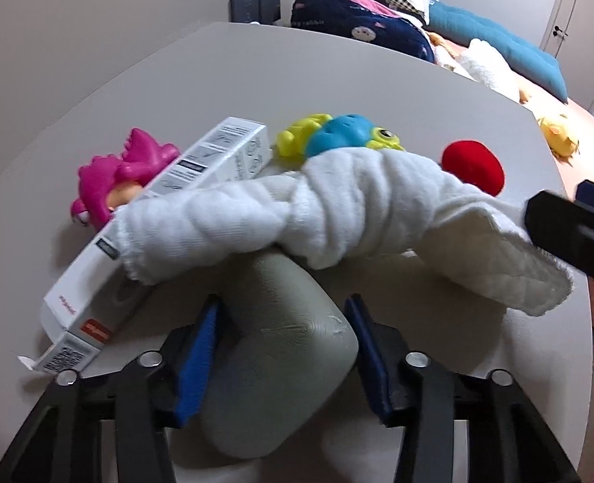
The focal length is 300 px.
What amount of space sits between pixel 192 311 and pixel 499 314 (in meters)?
0.156

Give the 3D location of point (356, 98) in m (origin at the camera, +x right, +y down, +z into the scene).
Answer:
(0.052, -0.122, 0.230)

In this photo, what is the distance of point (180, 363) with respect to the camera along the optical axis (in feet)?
0.245

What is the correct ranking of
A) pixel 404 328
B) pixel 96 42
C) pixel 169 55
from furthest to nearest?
pixel 169 55, pixel 96 42, pixel 404 328

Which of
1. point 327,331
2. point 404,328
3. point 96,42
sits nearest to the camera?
point 327,331

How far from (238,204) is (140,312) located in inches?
2.95

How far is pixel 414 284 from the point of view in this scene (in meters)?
0.137

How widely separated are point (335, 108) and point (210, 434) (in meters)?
0.226

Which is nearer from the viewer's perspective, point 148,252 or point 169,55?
point 148,252

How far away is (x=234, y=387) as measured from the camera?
0.277 feet

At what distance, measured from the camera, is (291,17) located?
47.9 cm

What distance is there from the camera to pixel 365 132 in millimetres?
155

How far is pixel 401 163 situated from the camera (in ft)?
0.354

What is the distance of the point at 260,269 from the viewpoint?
100 mm

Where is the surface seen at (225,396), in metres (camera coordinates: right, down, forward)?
(-0.023, 0.050, 0.085)

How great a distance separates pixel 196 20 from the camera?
325 millimetres

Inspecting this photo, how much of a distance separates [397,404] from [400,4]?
1.876m

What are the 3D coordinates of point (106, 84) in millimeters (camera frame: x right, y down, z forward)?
(-209, -173, 244)

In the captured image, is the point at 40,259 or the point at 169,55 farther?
the point at 169,55

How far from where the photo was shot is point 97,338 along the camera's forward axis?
0.100m

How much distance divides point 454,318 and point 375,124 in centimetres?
15.1

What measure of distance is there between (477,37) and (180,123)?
1895 millimetres

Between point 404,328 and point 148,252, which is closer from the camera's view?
point 148,252
